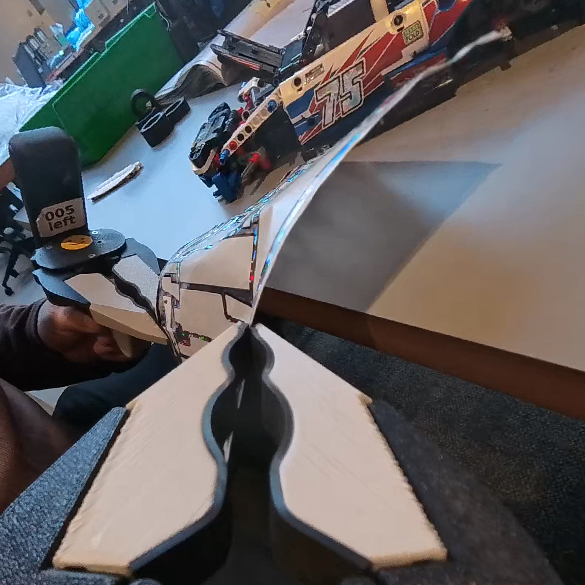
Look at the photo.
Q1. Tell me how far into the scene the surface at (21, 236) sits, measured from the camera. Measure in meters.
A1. 3.498 m

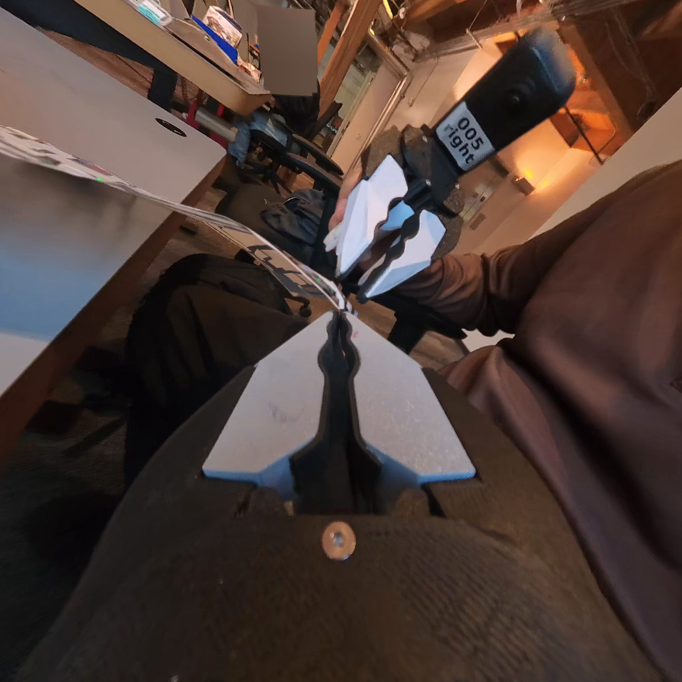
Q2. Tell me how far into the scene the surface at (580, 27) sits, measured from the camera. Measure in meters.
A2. 2.897 m

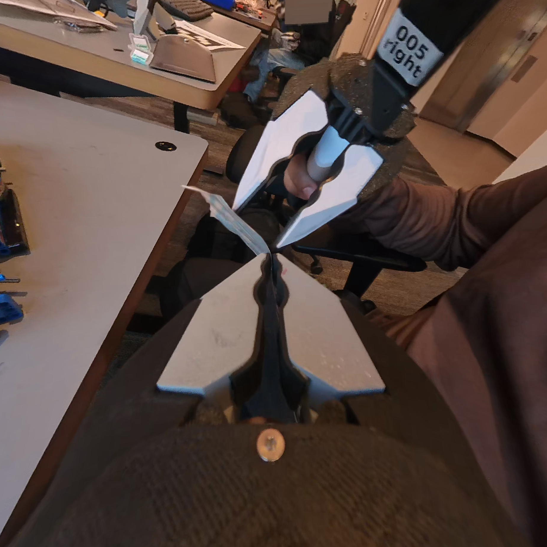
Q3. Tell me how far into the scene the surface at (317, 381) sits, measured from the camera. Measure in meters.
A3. 0.066 m

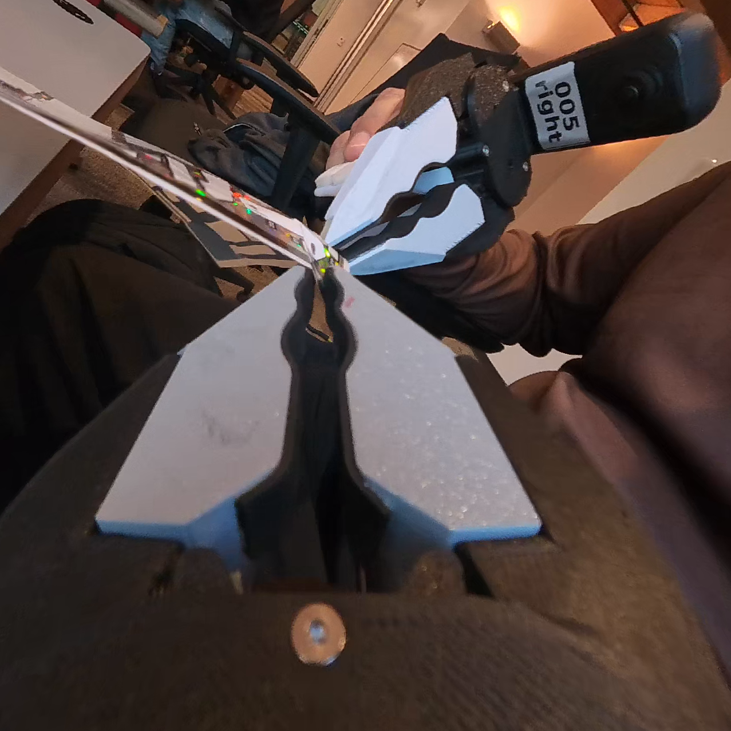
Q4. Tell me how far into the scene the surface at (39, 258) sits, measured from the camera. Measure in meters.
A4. 0.319 m

